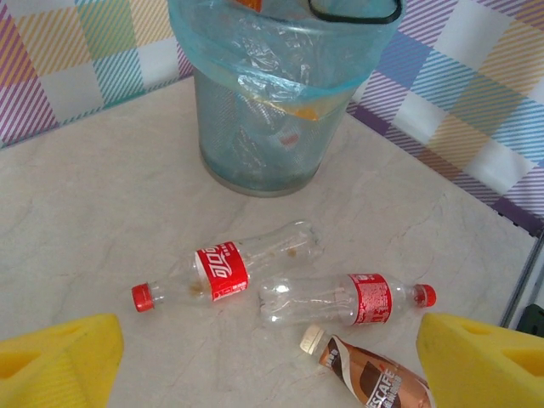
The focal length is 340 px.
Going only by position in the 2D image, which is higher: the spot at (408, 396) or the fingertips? the fingertips
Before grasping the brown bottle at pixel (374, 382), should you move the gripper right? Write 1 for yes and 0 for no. 1
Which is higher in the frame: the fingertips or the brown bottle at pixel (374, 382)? the fingertips
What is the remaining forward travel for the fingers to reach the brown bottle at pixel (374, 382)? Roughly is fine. 16 centimeters
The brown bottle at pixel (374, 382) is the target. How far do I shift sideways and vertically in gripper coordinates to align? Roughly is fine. right: 11 centimeters; down: 24 centimeters
